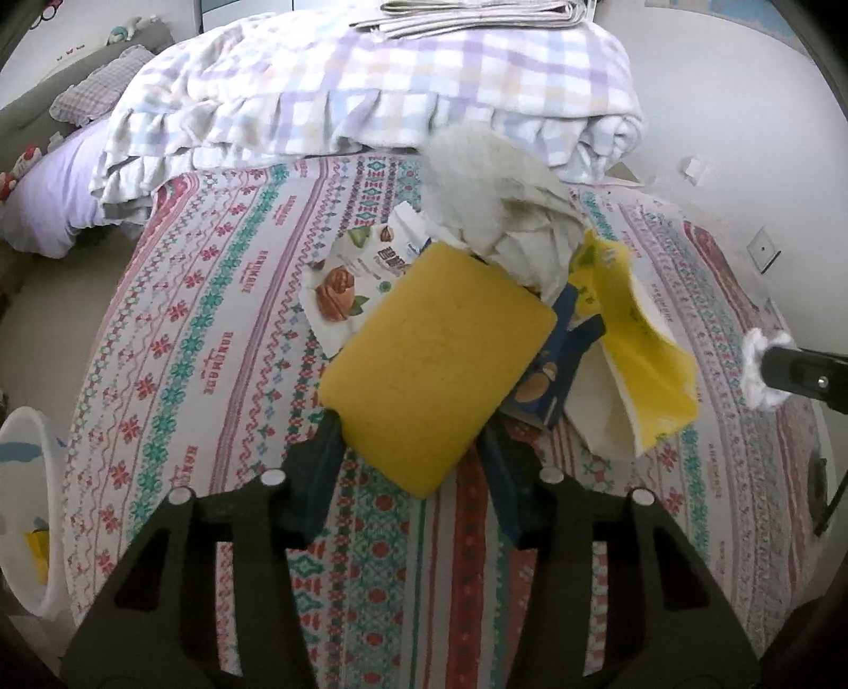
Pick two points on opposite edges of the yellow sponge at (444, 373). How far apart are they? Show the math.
Actual size: about 5.6 cm
Edge pixels: (371, 314), (493, 412)
Size in the image = sqrt((493 - 371)^2 + (412 - 314)^2) = 156 px
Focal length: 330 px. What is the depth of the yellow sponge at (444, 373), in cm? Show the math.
Distance = focal length * actual size / size in the image = 330 * 5.6 / 156 = 11.8 cm
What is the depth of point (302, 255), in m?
0.208
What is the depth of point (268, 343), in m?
0.167
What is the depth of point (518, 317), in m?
0.112
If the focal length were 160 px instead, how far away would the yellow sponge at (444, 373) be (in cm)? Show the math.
Distance = focal length * actual size / size in the image = 160 * 5.6 / 156 = 5.7 cm
